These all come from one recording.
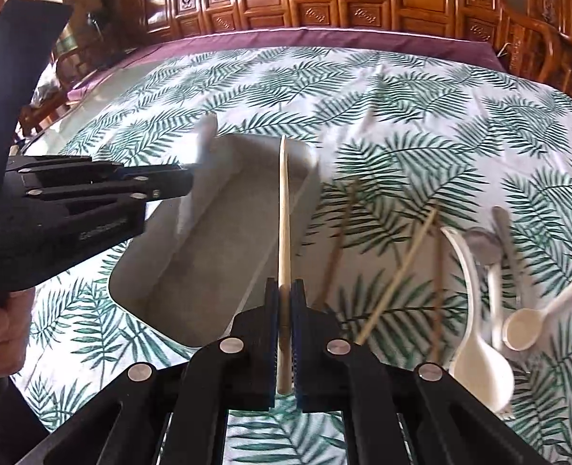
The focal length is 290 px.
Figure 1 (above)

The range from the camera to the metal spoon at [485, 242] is 9.1in.
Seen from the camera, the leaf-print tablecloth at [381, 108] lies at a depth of 15.1in.
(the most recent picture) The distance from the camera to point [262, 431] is 7.0in.
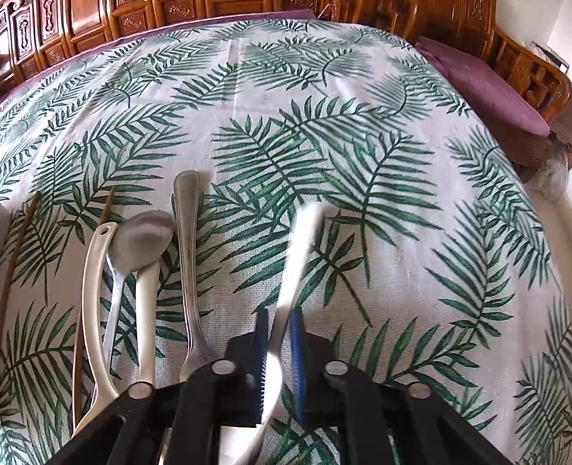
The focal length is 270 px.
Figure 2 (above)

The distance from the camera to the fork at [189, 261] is 5.6in.
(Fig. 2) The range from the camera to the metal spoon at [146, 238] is 5.7in.
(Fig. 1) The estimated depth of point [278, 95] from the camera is 17.4in.
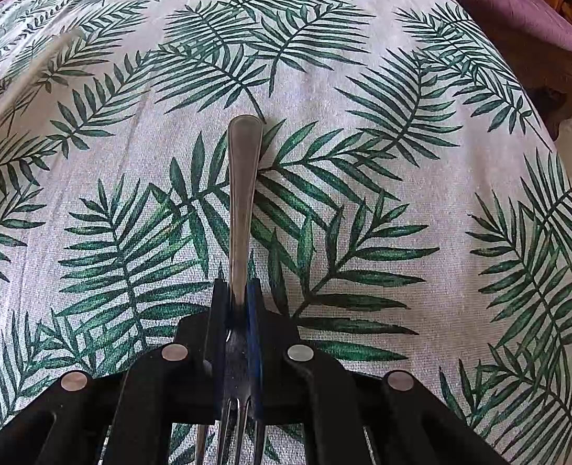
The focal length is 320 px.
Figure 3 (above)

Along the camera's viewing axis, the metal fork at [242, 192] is 5.7in out.
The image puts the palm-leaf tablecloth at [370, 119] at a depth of 6.7in.
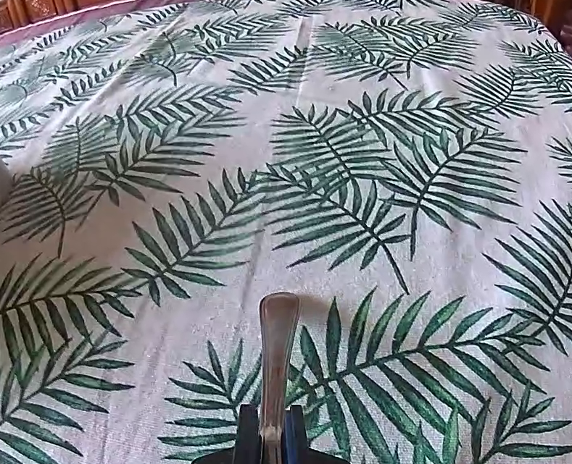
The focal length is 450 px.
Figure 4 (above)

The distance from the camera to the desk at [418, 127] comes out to 12.3in.
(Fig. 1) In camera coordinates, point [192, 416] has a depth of 2.2in.
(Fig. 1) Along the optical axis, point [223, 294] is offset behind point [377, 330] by 1.5in.
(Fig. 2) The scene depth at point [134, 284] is 5.3in.
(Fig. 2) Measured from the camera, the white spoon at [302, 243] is 6.0in away.
